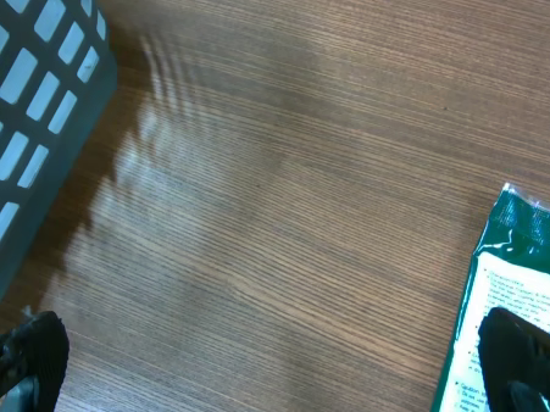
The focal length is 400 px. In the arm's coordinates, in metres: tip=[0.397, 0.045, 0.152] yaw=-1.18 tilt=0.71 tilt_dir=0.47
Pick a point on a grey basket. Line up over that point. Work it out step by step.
Grey basket: pixel (0, 65)
Going straight down, the gripper lands at: (289, 310)
Offset right in the picture ≈ -0.130 m
Offset up in the picture ≈ 0.110 m
Picture right, in the arm's axes = (cos(yaw), sin(yaw)) = (cos(-1.18), sin(-1.18)) = (0.381, -0.925)
Picture up, in the arm's axes = (-sin(yaw), cos(yaw)) = (0.925, 0.381)
Move = offset right × picture right + offset up × picture up = -0.130 × (0.381, -0.925) + 0.110 × (0.925, 0.381) = (0.052, 0.162) m
Target = tip + move = (0.397, 0.045) + (0.052, 0.162) = (0.449, 0.207) m
Distance to move = √(0.052² + 0.162²) = 0.170 m
Already lined up (within 0.02 m)? 0.170 ≥ 0.02, so no
